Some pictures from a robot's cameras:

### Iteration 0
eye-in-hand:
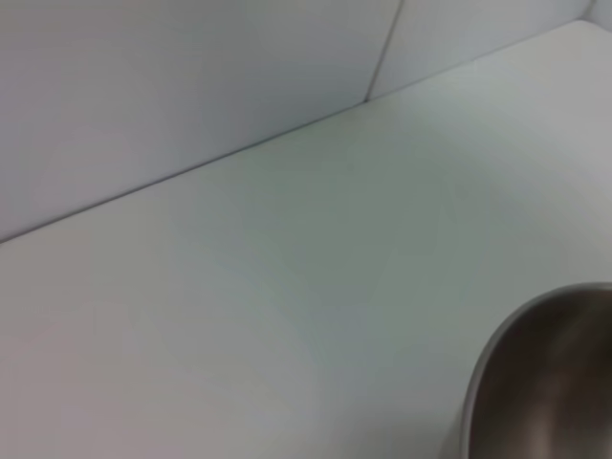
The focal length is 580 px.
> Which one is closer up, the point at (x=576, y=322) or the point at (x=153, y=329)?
the point at (x=576, y=322)
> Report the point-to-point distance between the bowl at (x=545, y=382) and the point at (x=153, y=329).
about 18.9cm

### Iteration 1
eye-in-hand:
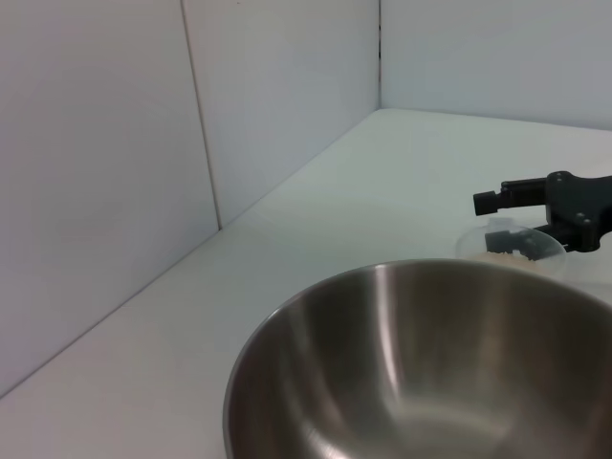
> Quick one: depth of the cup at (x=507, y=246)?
about 43.3cm
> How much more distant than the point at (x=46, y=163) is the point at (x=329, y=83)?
about 31.9cm
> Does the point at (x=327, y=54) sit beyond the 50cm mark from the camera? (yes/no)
yes

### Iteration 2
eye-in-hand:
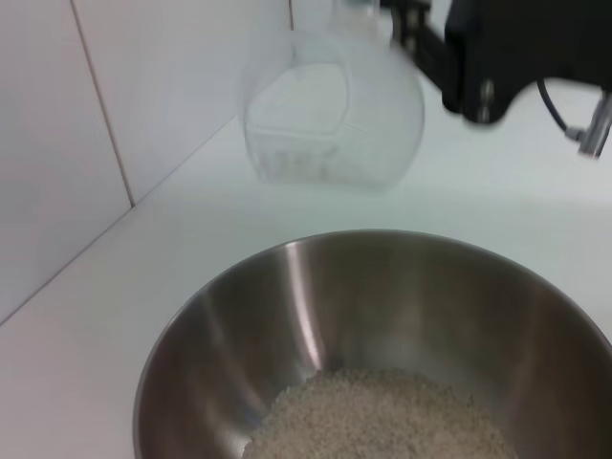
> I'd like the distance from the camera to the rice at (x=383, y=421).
about 34.5cm
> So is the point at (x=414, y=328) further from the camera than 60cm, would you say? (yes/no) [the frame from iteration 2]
no
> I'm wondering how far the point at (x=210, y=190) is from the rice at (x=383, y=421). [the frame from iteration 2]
about 31.5cm
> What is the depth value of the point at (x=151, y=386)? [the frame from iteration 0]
about 27.3cm
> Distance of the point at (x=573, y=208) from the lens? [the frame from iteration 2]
about 50.3cm
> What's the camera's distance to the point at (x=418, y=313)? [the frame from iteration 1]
about 37.1cm
